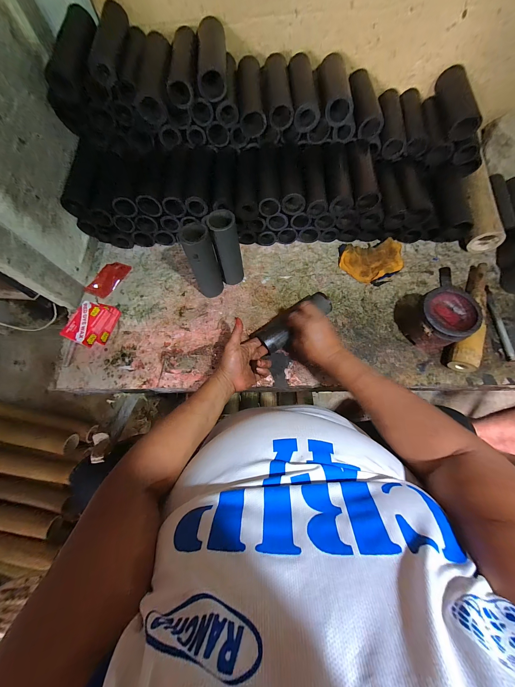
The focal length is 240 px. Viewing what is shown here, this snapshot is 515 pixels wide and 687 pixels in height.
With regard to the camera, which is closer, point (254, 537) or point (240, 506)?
point (254, 537)

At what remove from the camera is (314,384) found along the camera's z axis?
1.745 ft

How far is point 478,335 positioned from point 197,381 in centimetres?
59.9

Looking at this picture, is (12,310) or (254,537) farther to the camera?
(12,310)

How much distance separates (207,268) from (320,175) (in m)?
0.34

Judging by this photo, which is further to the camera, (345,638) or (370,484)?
(370,484)

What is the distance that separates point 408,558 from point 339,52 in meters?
0.94

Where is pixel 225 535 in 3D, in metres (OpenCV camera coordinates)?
(-0.030, 0.181, 0.230)

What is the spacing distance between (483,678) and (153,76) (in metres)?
0.84

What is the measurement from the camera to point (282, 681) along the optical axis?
0.14 meters

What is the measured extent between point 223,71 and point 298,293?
47.0 centimetres

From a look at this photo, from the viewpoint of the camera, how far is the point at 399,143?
600 millimetres

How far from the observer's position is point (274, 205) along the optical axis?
547 millimetres

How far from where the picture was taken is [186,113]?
54.0cm

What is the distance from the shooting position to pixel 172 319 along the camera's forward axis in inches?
23.50

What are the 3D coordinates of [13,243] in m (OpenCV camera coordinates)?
(-0.450, -0.183, 0.451)

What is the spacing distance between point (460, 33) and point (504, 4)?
0.07 m

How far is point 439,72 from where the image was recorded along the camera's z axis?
0.61 metres

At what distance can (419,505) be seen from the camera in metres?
0.25

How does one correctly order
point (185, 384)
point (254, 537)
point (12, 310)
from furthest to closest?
point (12, 310) → point (185, 384) → point (254, 537)

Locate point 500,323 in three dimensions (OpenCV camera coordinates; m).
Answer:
(0.553, -0.046, 0.558)

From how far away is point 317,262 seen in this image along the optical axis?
64.7 centimetres

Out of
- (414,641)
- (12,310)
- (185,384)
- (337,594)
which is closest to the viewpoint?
(414,641)
